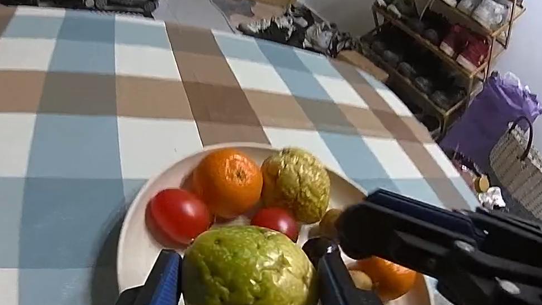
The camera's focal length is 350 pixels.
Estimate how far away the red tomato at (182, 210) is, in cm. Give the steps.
Physical span ~ 3.1 cm
Opposite edges: (159, 228), (199, 198)
Span in pixels = sqrt((199 - 159)**2 + (228 - 198)**2) = 50 px
Distance = focal length * physical span / span in pixels = 350 * 3.1 / 50 = 21.7 cm
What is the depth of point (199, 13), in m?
1.935
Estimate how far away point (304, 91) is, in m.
0.465
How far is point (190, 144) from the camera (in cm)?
30.2
